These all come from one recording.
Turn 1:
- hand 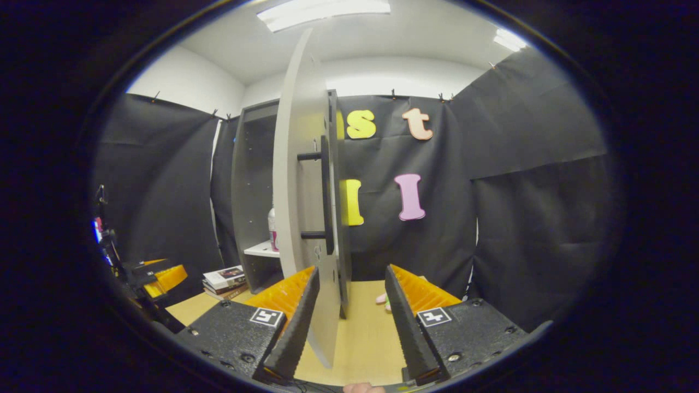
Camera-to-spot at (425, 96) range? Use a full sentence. The estimated depth of the spot at (425, 96) from the camera is 938 mm.
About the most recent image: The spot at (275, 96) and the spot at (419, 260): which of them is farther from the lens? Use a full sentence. Ranking the spot at (275, 96) and the spot at (419, 260) by depth, the farther comes out as the spot at (275, 96).
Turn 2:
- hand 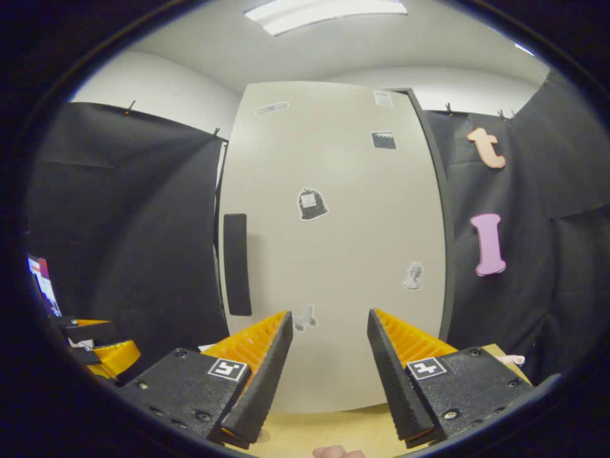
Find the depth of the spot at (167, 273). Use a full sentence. The picture puts the spot at (167, 273) at a depth of 824 mm.
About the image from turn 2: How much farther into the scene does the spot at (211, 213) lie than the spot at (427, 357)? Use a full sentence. The range offset of the spot at (211, 213) beyond the spot at (427, 357) is 840 mm.
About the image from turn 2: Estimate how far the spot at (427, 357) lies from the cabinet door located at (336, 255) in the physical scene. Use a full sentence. Between the cabinet door located at (336, 255) and the spot at (427, 357), the distance is 214 mm.
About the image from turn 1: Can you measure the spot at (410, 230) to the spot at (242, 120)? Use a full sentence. Measured in 3D, the distance from the spot at (410, 230) to the spot at (242, 120) is 996 mm.
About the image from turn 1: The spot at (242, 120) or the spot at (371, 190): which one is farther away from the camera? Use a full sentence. From the camera's viewpoint, the farther of the spot at (242, 120) and the spot at (371, 190) is the spot at (371, 190).
